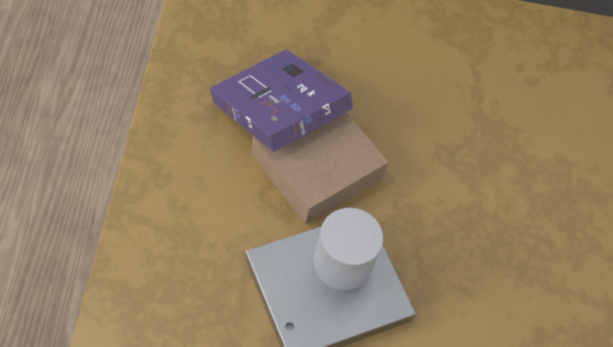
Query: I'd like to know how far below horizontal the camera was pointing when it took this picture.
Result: 60 deg.
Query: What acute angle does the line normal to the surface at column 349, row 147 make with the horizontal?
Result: 90 deg.
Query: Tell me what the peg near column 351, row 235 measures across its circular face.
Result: 4.4 cm.
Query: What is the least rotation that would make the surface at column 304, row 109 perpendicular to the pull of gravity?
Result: 25 deg.
